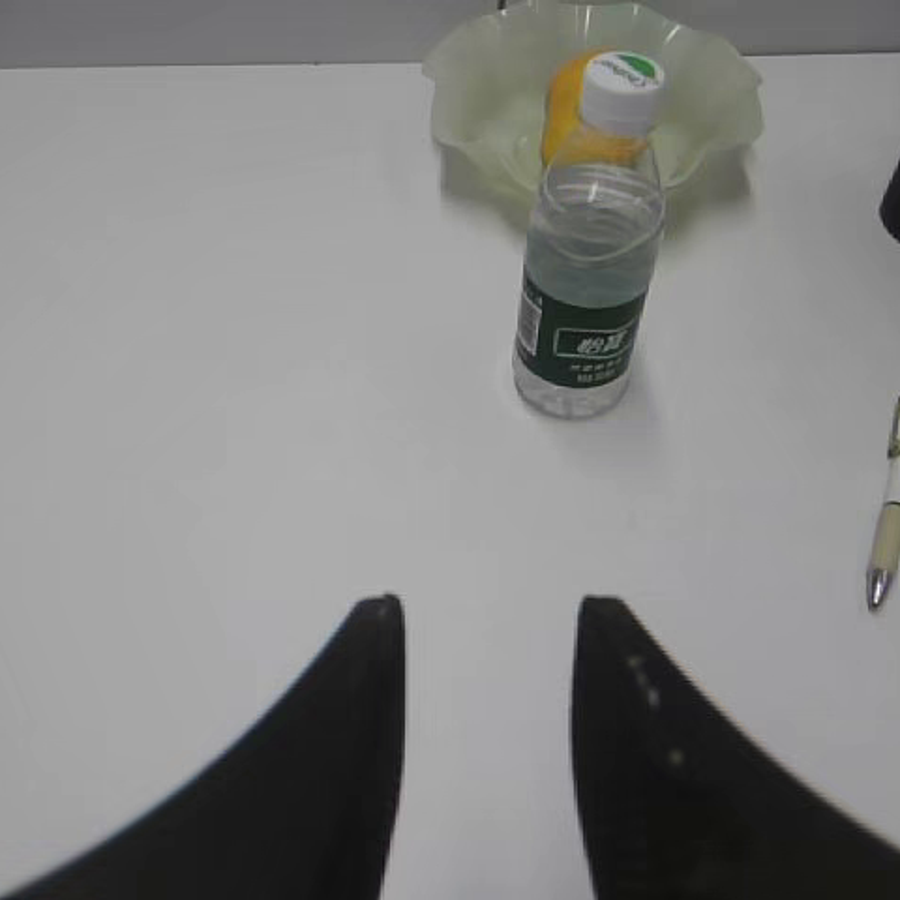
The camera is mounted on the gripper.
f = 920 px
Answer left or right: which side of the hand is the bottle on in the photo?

Right.

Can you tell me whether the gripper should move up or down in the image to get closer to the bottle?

Up.

